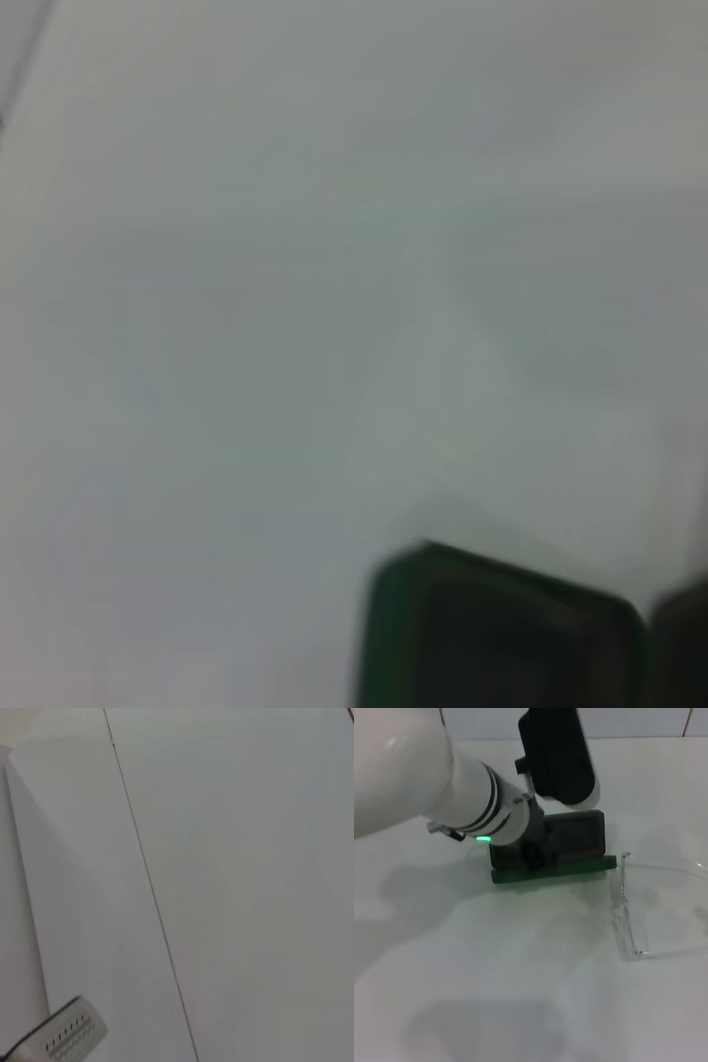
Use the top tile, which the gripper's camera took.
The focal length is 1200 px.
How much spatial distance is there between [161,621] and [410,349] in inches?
3.92

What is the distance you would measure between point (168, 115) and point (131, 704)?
0.198 meters

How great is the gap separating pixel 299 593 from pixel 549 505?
0.222 ft

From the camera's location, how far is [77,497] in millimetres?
348

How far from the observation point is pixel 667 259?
31.4cm

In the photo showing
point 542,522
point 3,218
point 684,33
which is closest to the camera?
point 542,522

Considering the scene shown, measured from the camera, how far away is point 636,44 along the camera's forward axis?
1.150 feet

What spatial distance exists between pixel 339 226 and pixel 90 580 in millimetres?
125

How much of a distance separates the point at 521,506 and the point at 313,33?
18.7 cm

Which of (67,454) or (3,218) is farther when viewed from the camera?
(3,218)

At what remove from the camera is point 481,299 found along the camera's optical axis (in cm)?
32.9

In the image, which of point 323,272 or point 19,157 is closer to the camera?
point 323,272

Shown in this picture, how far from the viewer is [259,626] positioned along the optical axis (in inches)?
12.12

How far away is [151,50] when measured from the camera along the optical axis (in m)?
0.428

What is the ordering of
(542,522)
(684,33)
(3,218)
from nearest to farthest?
(542,522), (684,33), (3,218)

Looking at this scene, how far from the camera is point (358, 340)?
33.8cm

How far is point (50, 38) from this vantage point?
451 mm

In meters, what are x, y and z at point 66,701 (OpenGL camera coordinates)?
(-0.076, -0.092, -0.318)

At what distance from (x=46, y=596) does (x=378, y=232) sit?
141 millimetres

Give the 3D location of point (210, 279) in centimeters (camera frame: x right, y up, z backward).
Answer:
(-4.4, 2.3, -36.9)

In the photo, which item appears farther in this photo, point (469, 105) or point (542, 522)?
point (469, 105)

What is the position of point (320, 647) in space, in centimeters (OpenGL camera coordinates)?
(-0.8, -7.3, -29.9)

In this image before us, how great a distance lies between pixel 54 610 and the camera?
333mm
